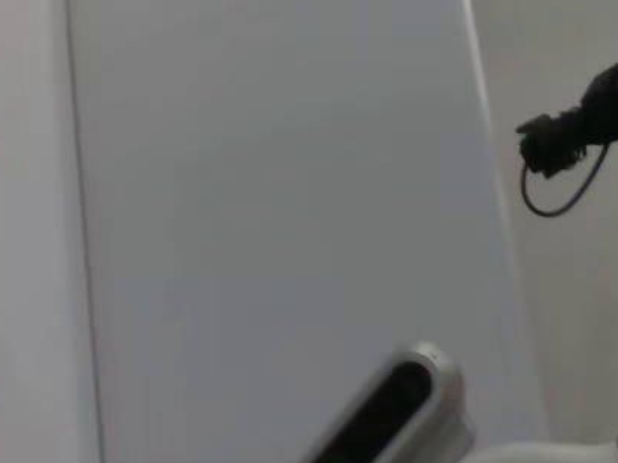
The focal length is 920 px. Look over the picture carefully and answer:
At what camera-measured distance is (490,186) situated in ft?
2.650

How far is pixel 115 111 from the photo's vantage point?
0.877 meters

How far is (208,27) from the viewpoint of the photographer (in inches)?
34.57

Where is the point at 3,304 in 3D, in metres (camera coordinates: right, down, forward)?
(-0.234, 0.056, 0.703)

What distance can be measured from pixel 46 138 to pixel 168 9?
0.177m

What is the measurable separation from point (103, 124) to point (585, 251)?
157.8 centimetres

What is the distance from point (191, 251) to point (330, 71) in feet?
0.684

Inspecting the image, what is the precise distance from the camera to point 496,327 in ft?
2.549

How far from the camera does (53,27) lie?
2.860 feet

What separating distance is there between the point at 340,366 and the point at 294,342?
0.148 ft

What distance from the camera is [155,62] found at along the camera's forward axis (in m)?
0.880

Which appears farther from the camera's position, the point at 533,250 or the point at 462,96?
the point at 533,250

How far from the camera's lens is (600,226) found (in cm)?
220.8

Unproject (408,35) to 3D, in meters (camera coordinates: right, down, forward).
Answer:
(0.090, -0.178, 0.846)

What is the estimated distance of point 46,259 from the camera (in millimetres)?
781

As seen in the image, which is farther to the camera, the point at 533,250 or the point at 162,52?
the point at 533,250

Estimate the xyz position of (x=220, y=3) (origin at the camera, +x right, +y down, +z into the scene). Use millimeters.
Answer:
(-84, -216, 881)

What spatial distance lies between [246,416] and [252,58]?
331 mm

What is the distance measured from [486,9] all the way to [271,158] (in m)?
1.728

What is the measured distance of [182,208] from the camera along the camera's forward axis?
2.774 ft
